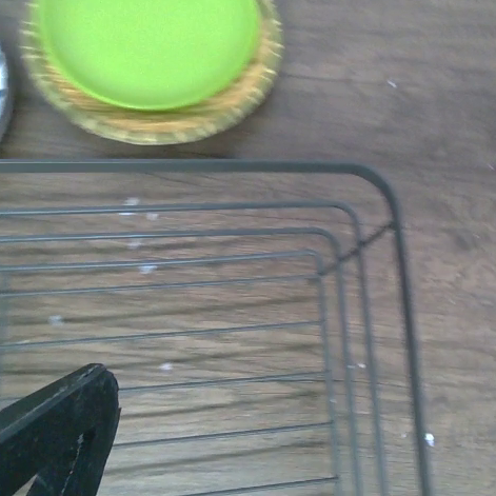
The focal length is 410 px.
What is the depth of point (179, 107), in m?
0.280
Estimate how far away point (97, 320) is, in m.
0.262
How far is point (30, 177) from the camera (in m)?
0.278
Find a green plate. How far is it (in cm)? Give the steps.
Location: (139, 48)
Edge pixels: (44, 50), (255, 50)
Apparent size = 255 - 44 = 211 px
Physical size ~ 14.1 cm
Distance = focal length * physical size / apparent size = 410 * 14.1 / 211 = 27.4 cm
